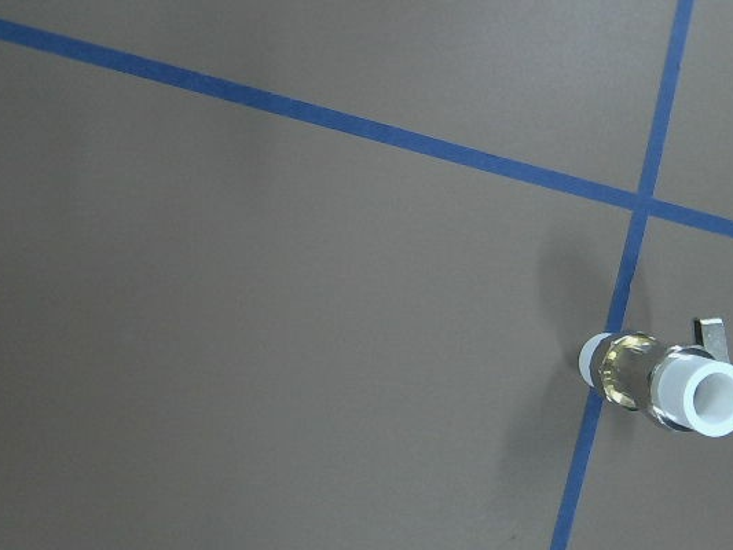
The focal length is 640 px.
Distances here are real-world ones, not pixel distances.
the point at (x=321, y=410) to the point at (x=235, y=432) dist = 4.7 cm.
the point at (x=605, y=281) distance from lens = 36.7 cm.
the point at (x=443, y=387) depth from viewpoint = 35.7 cm.
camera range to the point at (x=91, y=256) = 33.0 cm.
